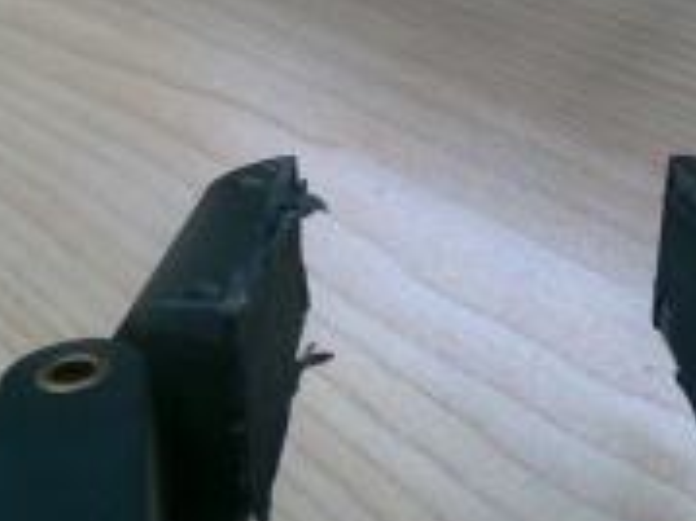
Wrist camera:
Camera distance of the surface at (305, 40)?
approximately 217 millimetres
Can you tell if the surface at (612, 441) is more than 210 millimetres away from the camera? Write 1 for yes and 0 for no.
0
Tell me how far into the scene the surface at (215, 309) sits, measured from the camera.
approximately 73 millimetres
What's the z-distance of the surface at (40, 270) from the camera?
approximately 213 millimetres
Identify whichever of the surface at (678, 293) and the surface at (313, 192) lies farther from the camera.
the surface at (313, 192)
